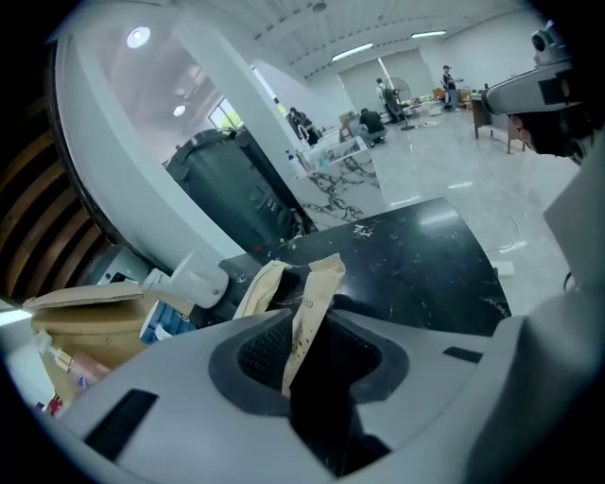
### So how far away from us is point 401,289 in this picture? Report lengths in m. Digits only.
0.10

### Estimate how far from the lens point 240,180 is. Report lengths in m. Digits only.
0.80

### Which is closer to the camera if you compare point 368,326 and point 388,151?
point 368,326

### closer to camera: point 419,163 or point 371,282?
point 371,282

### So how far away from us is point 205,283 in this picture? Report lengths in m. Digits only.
0.21

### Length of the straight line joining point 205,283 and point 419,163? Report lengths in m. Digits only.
2.57

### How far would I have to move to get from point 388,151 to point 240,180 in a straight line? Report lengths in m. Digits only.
2.90

